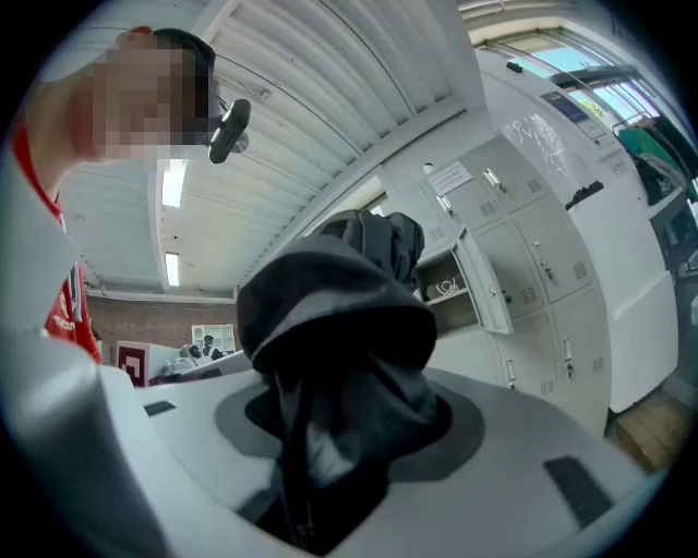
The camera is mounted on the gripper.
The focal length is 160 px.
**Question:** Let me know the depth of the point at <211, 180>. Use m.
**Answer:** 1.37

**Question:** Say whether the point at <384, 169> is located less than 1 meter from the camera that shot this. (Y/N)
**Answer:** N.

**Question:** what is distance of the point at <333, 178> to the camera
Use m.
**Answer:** 1.90

